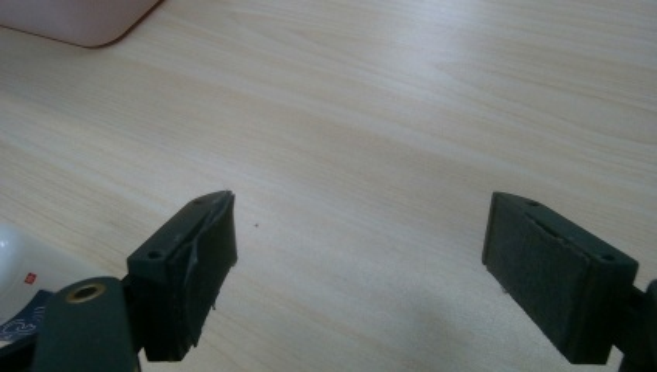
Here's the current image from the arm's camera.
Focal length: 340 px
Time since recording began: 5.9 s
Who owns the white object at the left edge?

The photo can't tell me that.

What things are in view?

Gripper fingers, a wood-grain surface, a pinkish object's corner, and a white object with red and blue markings

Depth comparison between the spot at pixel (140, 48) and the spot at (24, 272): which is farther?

the spot at pixel (140, 48)

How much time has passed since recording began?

5.9 s

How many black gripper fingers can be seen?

Two

